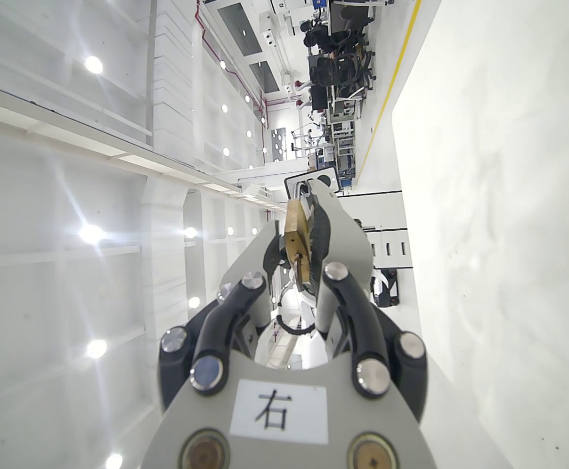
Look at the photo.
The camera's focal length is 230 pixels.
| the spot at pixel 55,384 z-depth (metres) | 2.6 |
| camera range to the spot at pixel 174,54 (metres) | 4.1 |
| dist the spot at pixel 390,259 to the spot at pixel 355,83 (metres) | 4.1 |
